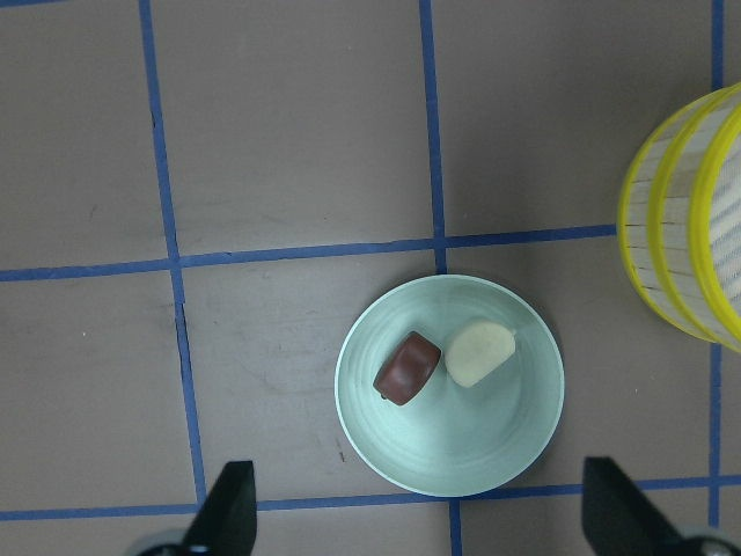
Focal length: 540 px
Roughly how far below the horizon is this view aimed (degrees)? Around 82 degrees
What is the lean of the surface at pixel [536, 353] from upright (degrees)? Around 49 degrees
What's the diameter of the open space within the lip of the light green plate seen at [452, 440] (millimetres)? Around 188 mm
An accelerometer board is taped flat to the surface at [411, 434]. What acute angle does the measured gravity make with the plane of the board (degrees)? Around 83 degrees
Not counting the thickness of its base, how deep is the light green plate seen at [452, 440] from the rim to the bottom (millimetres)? Around 24 mm
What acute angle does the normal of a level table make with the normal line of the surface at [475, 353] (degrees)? Around 14 degrees
